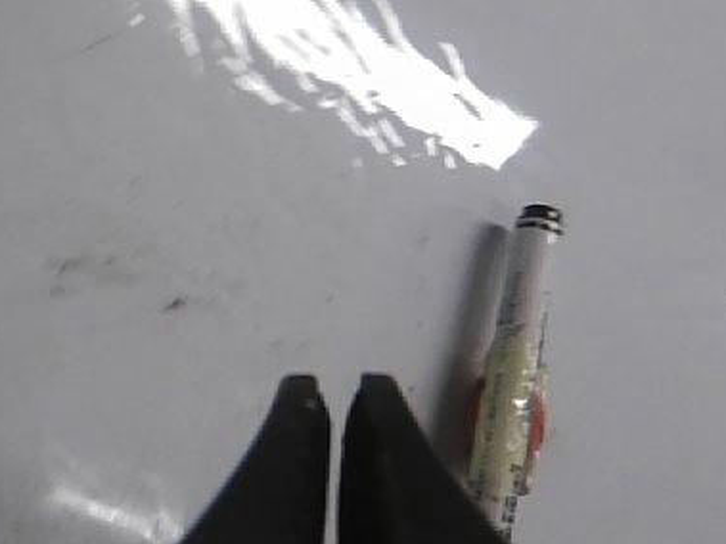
[request] Tell which is farther away: the spot at column 204, row 395 or the spot at column 566, row 261.
[reply] spot at column 566, row 261
[request] the depth at the spot at column 52, row 102, in centimeters? Digits only.
[reply] 24
[request] camera distance: the spot at column 677, row 500 less than the spot at column 200, row 510?
[reply] No
[request] I'd like the distance from the camera to the spot at column 43, row 2. [centimeters] Digits only.
[reply] 24
[request] Find the depth of the spot at column 521, row 20. [centimeters] Digits only.
[reply] 33
